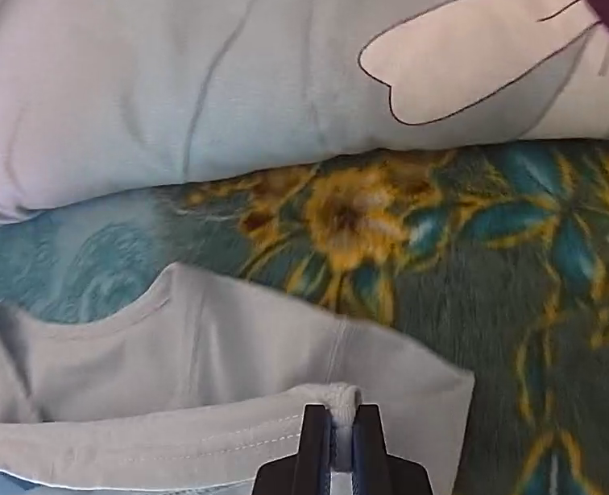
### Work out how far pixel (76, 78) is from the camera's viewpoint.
It's about 20.2 centimetres away.

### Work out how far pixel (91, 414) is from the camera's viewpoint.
It's about 21.1 centimetres away.

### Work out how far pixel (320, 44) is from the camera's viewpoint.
It's about 15.7 centimetres away.

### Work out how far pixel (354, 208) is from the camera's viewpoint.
It's about 20.1 centimetres away.

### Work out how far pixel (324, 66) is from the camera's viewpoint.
It's about 16.1 centimetres away.

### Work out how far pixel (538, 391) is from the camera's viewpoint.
It's about 15.6 centimetres away.

